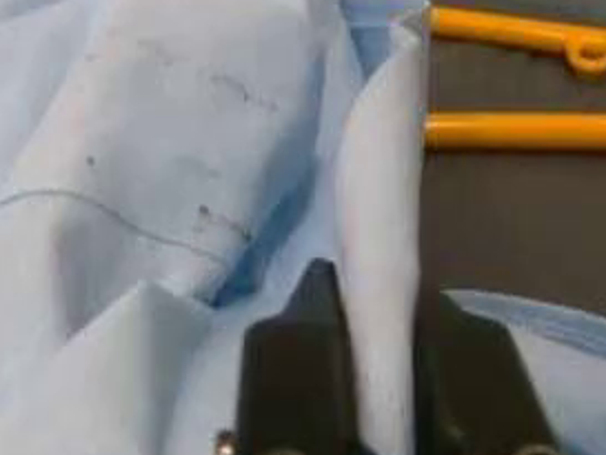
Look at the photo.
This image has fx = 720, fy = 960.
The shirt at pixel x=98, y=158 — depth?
0.166 metres
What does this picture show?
A black two-fingered gripper is pinching a fold of pale blue fabric beside orange bars on a dark surface.
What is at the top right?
Orange bars, one with a small loop
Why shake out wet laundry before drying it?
It loosens creases and helps the laundry dry more evenly.
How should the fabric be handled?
Pinch it firmly by a fold and lift it slowly so it doesn't slip or snag.
